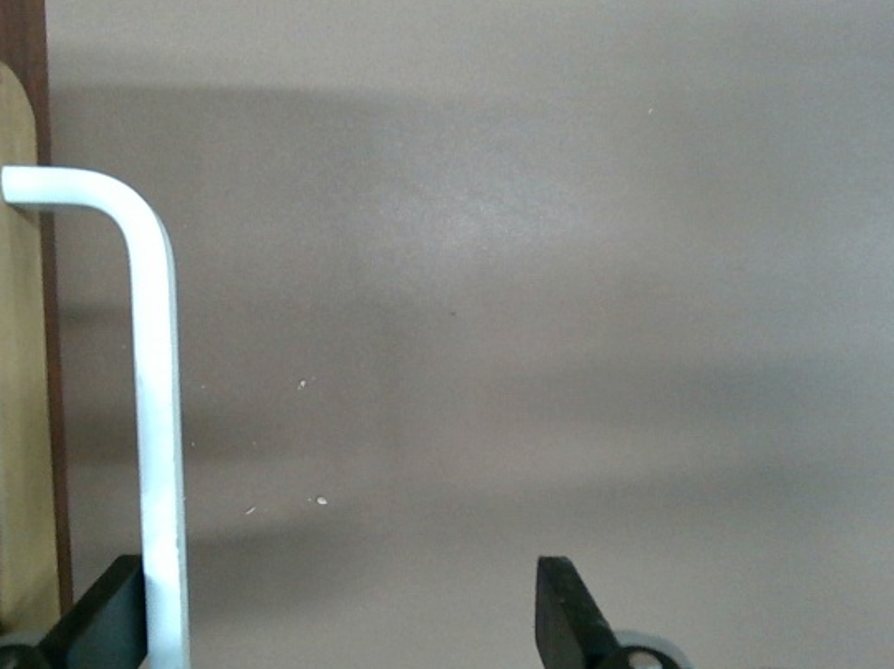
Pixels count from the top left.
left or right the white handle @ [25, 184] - left
